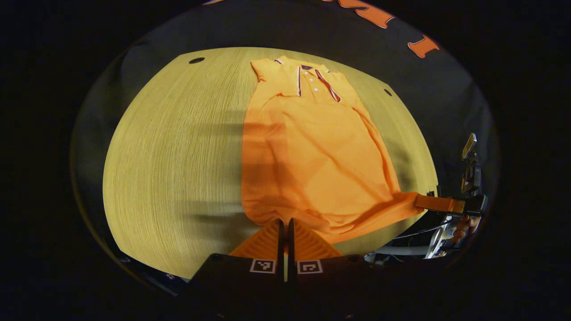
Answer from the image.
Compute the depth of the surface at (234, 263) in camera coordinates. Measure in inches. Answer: From the lens, the surface at (234, 263) is about 2.4 inches away.
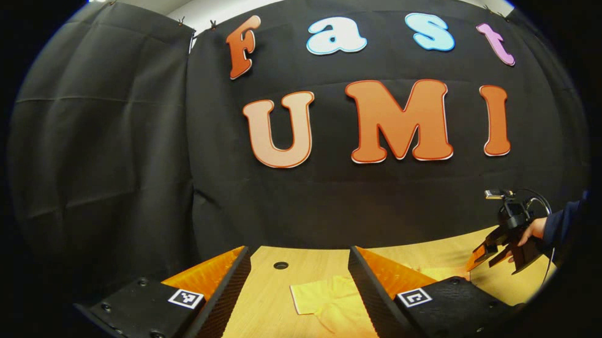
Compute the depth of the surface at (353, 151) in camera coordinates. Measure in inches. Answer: From the lens, the surface at (353, 151) is about 27.6 inches away.
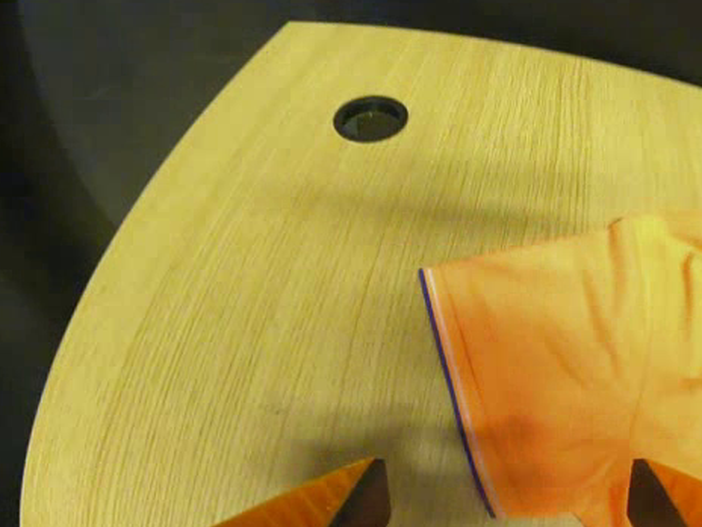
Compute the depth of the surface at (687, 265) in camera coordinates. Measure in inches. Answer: From the lens, the surface at (687, 265) is about 10.2 inches away.
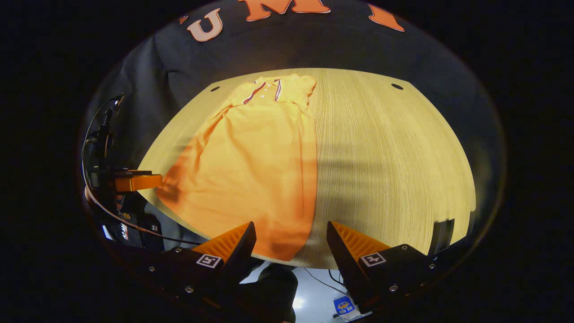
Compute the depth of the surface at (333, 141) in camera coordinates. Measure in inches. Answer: From the lens, the surface at (333, 141) is about 9.6 inches away.
